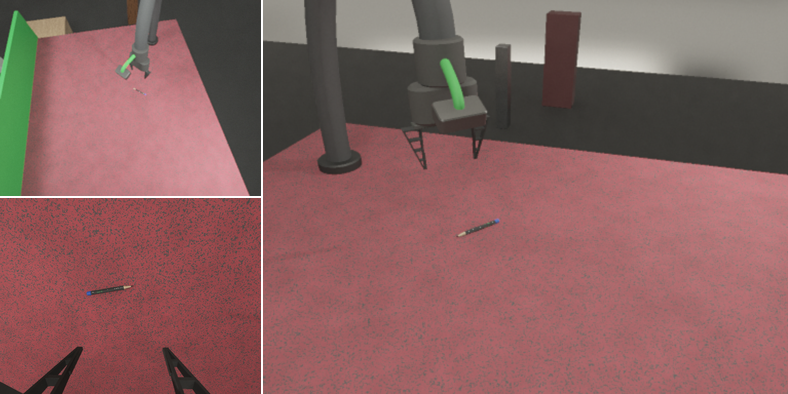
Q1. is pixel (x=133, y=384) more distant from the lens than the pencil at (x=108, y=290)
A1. Yes

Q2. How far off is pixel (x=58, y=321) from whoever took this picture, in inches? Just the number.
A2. 10.5

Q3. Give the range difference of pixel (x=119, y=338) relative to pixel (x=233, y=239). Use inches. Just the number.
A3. 2.6

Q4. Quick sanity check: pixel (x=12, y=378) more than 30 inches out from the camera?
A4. No

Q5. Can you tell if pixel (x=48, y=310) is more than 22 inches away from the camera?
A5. No

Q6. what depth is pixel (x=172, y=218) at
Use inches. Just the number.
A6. 7.9

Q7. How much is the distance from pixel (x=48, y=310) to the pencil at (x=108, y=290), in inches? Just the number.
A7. 5.2

